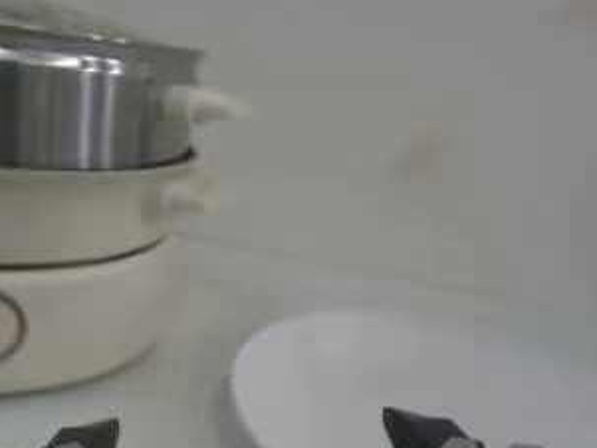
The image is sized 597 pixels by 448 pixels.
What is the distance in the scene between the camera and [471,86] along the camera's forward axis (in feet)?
2.436

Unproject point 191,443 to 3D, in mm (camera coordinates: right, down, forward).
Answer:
(-65, 133, 384)

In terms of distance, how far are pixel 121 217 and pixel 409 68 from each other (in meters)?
0.443

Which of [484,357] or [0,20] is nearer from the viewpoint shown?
[0,20]

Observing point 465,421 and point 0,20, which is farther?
point 465,421

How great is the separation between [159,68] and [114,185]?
76mm

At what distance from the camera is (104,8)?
75.3cm

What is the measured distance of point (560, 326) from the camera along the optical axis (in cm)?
73.2

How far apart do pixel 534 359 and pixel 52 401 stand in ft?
1.267

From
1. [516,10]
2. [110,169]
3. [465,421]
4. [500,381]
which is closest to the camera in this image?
[110,169]

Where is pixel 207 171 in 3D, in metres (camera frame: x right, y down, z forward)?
(-0.110, -0.061, 0.774)

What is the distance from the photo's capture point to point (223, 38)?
2.457 feet

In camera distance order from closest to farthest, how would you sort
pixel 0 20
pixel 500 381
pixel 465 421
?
pixel 0 20 → pixel 465 421 → pixel 500 381

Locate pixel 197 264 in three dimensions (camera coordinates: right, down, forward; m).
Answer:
(-0.110, 0.044, 0.698)

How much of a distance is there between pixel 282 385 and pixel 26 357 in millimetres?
170

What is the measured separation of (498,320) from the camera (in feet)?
2.335

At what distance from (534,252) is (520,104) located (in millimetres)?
168

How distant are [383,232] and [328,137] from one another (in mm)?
128

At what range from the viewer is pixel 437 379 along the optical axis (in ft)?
1.698

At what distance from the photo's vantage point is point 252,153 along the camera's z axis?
0.769 m

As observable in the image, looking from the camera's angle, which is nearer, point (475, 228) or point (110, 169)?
point (110, 169)

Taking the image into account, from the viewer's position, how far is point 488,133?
2.468ft

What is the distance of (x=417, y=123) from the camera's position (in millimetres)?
753
